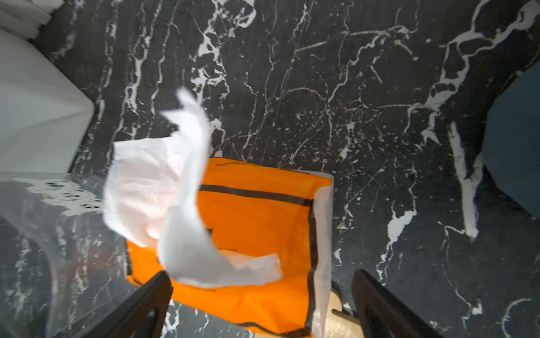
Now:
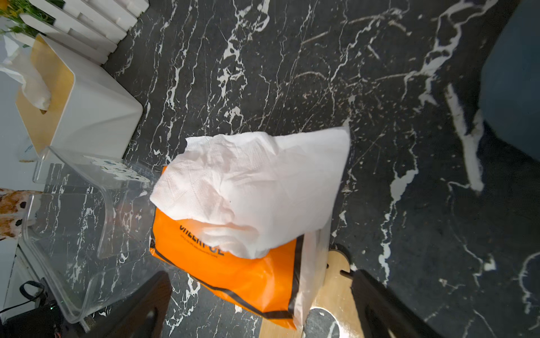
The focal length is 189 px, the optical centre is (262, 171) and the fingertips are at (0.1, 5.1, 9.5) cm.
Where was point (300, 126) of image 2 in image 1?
[292, 151]
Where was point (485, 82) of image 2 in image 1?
[491, 127]
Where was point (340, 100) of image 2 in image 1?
[338, 125]
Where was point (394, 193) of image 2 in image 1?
[391, 234]
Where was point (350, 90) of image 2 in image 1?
[349, 116]
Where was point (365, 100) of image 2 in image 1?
[365, 130]
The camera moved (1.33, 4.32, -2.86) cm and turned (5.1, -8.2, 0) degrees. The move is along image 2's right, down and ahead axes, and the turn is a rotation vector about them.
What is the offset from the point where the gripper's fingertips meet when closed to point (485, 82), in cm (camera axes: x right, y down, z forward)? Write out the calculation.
In image 1: (491, 127)
Lens distortion: small
Without the rotation = (491, 127) rotated by (-5.1, 8.2, 0) degrees = (566, 137)
Parallax in x = 566 - 485 = 81 px
Pixels from centre = 566 - 262 = 304 px
Depth = (focal length * move right - pixels from centre * move ahead) / parallax = (189 * 1.33 - 304 * (-2.86)) / 81 = (251.37 - (-869.44)) / 81 = 1120.81 / 81 = 13.8 cm
Right of the camera ≈ 16.4 cm
Down from the camera ≈ -6.1 cm
Offset = (right, down, depth) - fingertips = (16.4, -6.1, 13.8) - (0.1, 5.1, 9.5) = (16.3, -11.2, 4.3) cm
Between the fingers? no
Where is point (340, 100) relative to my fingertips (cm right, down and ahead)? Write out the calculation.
In image 1: (338, 125)
Lens distortion: small
Without the rotation = (338, 125) rotated by (-5.1, 8.2, 0) degrees = (370, 140)
Parallax in y = 140 - 100 = 40 px
Pixels from centre = 140 - 171 = -31 px
Depth = (focal length * move down - pixels from centre * move ahead) / parallax = (189 * 4.32 - (-31) * (-2.86)) / 40 = (816.48 - 88.66) / 40 = 727.82 / 40 = 18.2 cm
Right of the camera ≈ 7.6 cm
Down from the camera ≈ -6.4 cm
Offset = (right, down, depth) - fingertips = (7.6, -6.4, 18.2) - (0.1, 5.1, 9.5) = (7.5, -11.5, 8.7) cm
Between the fingers? no
